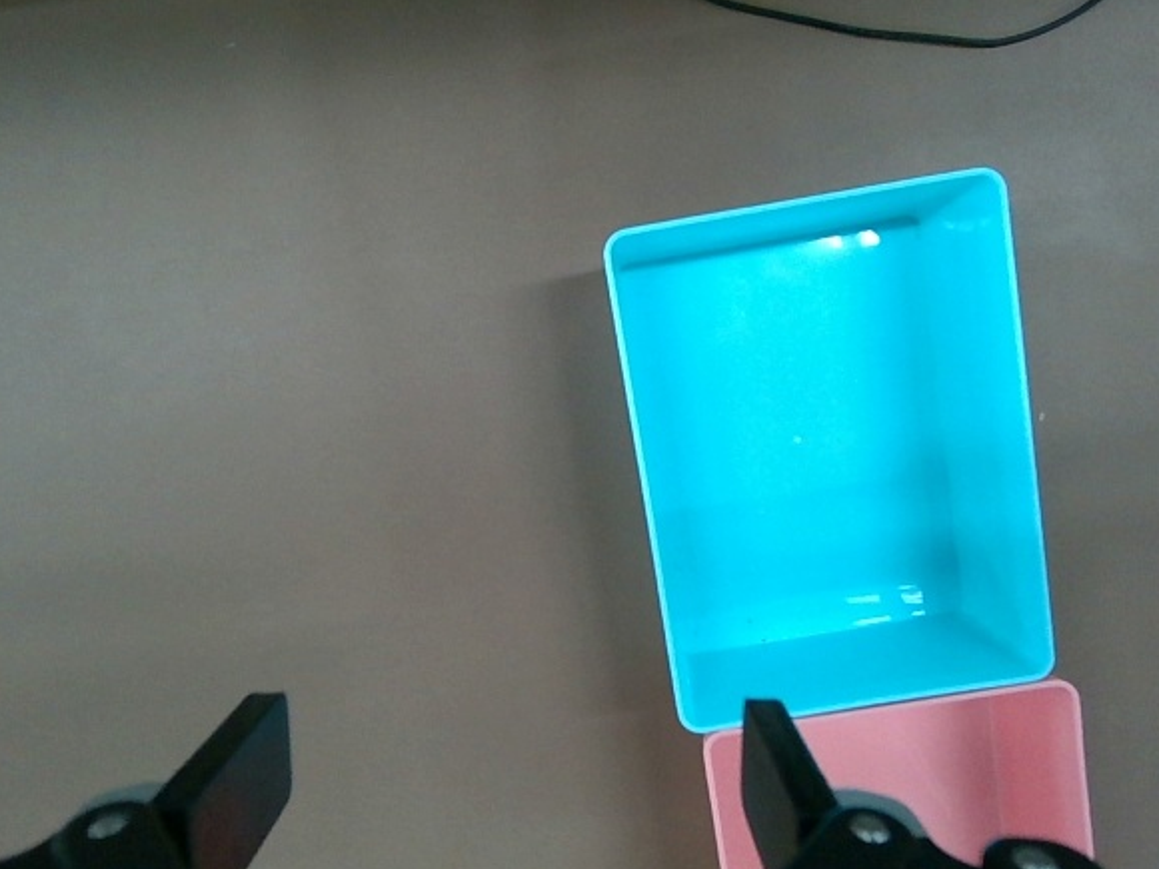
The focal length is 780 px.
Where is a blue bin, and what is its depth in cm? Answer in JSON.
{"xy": [824, 376], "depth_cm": 56.0}
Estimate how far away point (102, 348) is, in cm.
56.4
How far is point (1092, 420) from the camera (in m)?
0.558
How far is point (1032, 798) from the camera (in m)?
0.546
